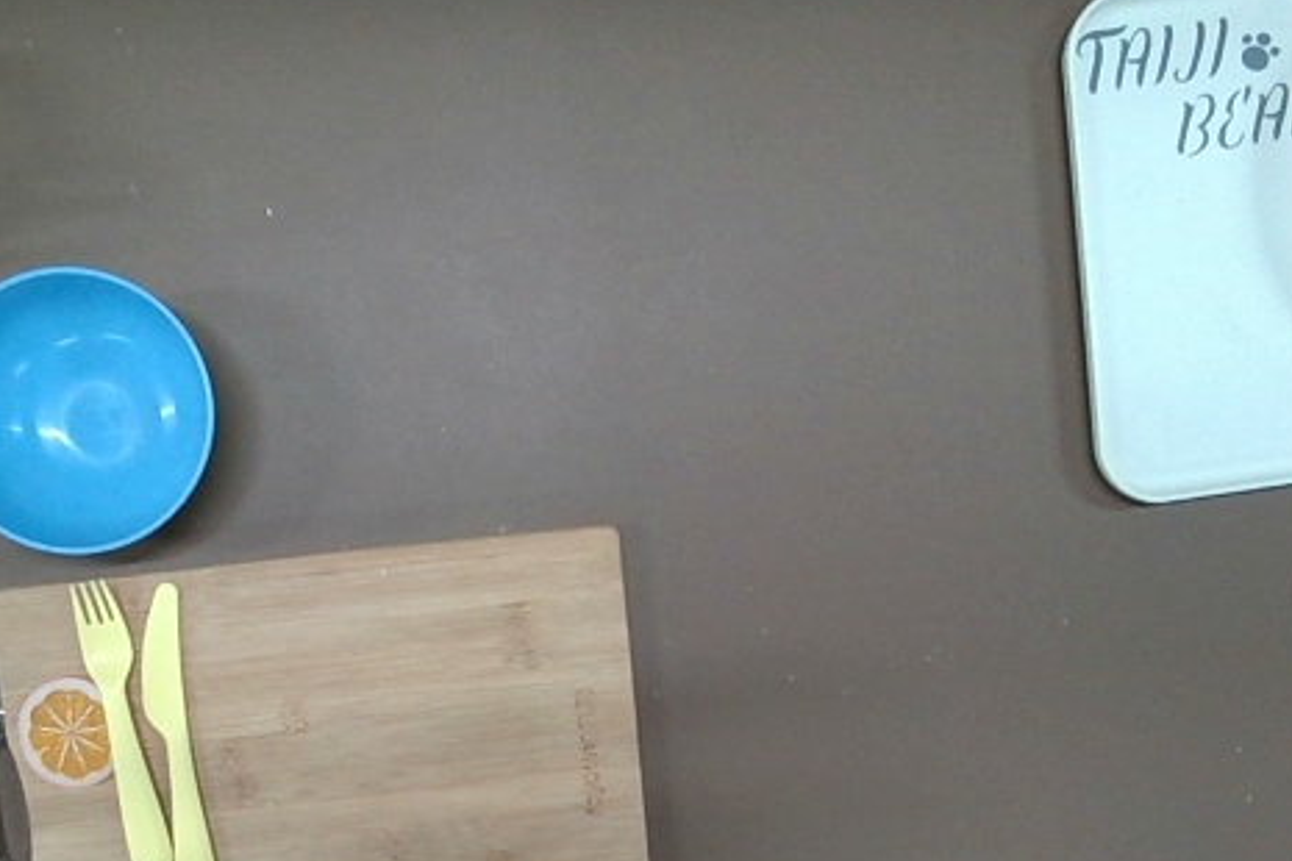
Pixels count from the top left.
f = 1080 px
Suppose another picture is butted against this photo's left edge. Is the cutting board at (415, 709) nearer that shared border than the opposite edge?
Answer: yes
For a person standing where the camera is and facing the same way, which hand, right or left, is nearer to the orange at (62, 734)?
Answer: left
